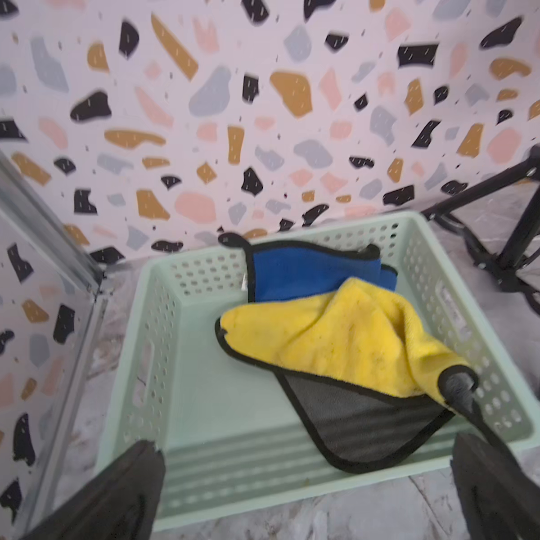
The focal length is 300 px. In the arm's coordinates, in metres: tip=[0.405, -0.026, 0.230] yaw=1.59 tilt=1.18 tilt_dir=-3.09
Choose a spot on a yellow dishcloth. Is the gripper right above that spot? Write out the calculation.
Yellow dishcloth: at (338, 336)
Where the gripper would land: (328, 517)
Offset right in the image ≈ 0.019 m
Offset up in the image ≈ 0.150 m
Image right, in the arm's axes = (cos(yaw), sin(yaw)) = (cos(1.59), sin(1.59)) = (-0.019, 1.000)
Image up, in the arm's axes = (-sin(yaw), cos(yaw)) = (-1.000, -0.019)
Move = offset right * image right + offset up * image up = 0.019 * (-0.019, 1.000) + 0.150 * (-1.000, -0.019) = (-0.150, 0.016) m
Goal = tip + move = (0.405, -0.026) + (-0.150, 0.016) = (0.255, -0.010) m
Distance to move = sqrt((-0.150)^2 + 0.016^2) = 0.151 m
Lined up (within 0.02 m)? 0.151 >= 0.02, so no
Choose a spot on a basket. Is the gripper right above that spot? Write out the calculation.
Basket: at (142, 374)
Where the gripper would land: (328, 517)
Offset right in the image ≈ -0.175 m
Offset up in the image ≈ 0.103 m
Image right, in the arm's axes = (cos(yaw), sin(yaw)) = (cos(1.59), sin(1.59)) = (-0.019, 1.000)
Image up, in the arm's axes = (-sin(yaw), cos(yaw)) = (-1.000, -0.019)
Move = offset right * image right + offset up * image up = -0.175 * (-0.019, 1.000) + 0.103 * (-1.000, -0.019) = (-0.100, -0.177) m
Goal = tip + move = (0.405, -0.026) + (-0.100, -0.177) = (0.305, -0.203) m
Distance to move = sqrt((-0.100)^2 + (-0.177)^2) = 0.203 m
Lined up (within 0.02 m)? 0.203 >= 0.02, so no
